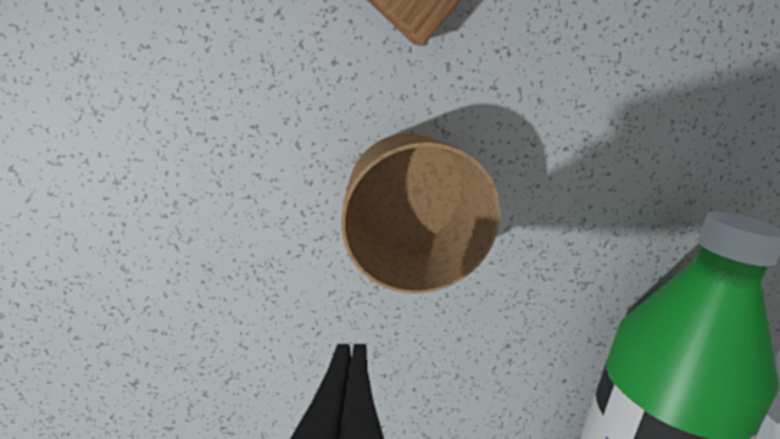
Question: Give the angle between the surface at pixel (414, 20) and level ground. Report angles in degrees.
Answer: 0

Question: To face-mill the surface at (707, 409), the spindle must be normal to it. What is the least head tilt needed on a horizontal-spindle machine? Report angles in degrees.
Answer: 64

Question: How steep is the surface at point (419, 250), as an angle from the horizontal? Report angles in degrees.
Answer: 83

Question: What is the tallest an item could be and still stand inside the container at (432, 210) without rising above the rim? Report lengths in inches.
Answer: 1.5

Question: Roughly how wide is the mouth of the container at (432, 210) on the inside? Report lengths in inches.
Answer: 2.3

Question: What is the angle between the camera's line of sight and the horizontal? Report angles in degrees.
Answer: 68

